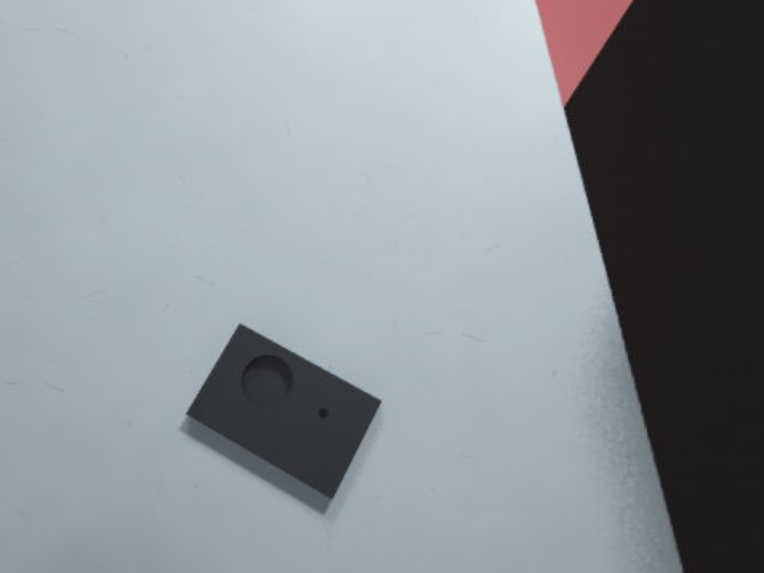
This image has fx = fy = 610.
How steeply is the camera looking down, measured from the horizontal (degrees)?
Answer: 76
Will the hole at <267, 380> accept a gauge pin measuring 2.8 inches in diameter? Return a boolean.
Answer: false
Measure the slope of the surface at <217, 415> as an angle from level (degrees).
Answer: 0
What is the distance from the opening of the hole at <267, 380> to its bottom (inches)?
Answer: 0.3
